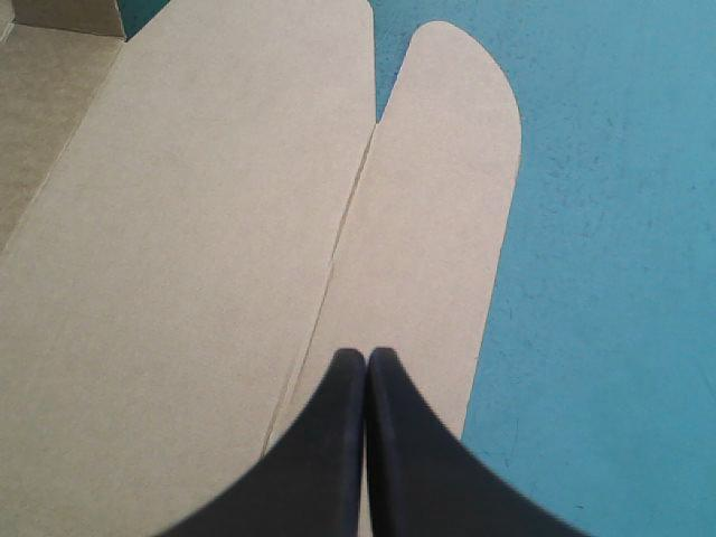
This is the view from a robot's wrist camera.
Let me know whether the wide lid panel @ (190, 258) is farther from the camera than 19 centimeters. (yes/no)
yes
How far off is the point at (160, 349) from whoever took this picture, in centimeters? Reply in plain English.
Looking through the camera, the point at (160, 349) is about 31.7 centimeters away.
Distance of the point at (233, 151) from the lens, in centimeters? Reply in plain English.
The camera sees the point at (233, 151) at a depth of 36.9 centimeters.
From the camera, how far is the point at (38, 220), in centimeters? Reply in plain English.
The point at (38, 220) lies at roughly 34.3 centimeters from the camera.
